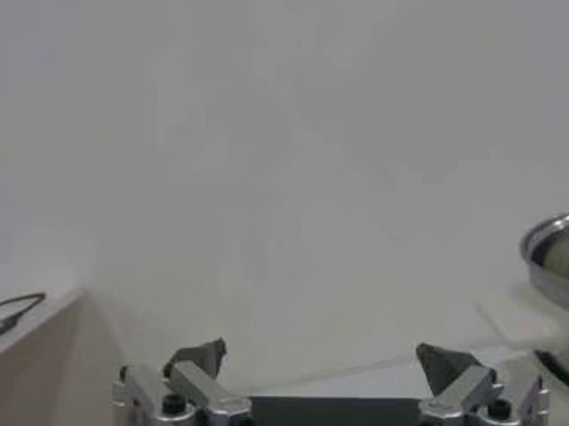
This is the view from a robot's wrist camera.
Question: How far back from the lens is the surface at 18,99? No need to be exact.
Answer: 0.64 m

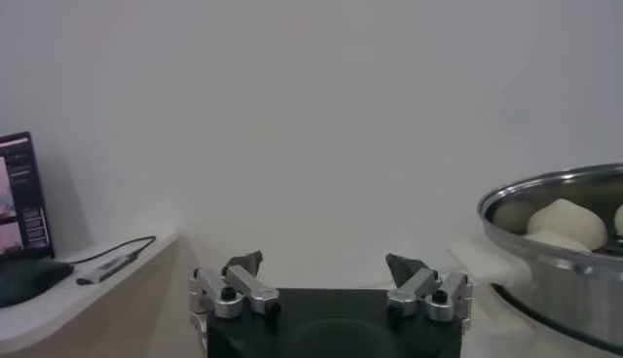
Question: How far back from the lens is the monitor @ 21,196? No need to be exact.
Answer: 0.61 m

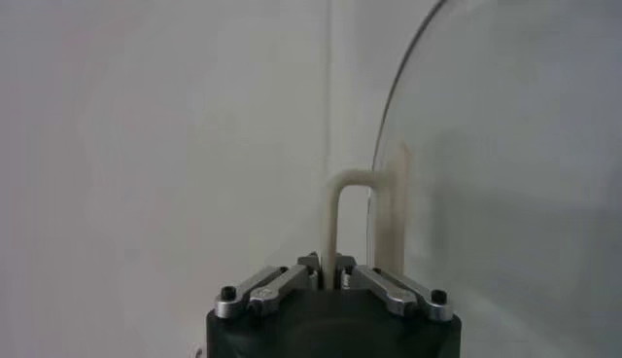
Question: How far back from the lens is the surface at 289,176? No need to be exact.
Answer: 0.56 m

